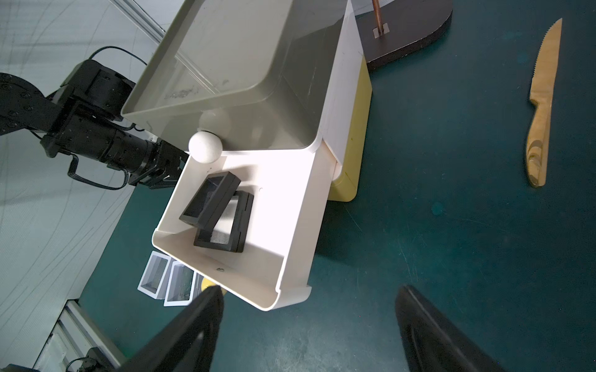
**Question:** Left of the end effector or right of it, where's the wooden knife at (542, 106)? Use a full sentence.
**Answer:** Compared with the jaws, the wooden knife at (542, 106) is off to the right.

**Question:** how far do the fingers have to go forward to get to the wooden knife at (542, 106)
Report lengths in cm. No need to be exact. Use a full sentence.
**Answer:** Looking down the gripper's axis, the fingertips are behind the wooden knife at (542, 106) by 20 centimetres.

